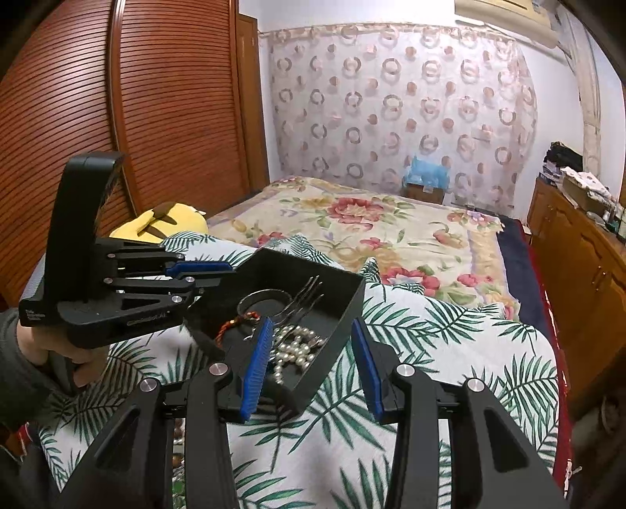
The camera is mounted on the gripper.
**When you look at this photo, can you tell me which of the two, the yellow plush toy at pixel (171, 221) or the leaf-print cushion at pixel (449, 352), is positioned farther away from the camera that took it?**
yellow plush toy

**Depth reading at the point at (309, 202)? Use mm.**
1218

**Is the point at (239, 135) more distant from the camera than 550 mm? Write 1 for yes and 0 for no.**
1

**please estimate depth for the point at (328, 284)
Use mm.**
243

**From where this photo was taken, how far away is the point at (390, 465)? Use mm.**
127

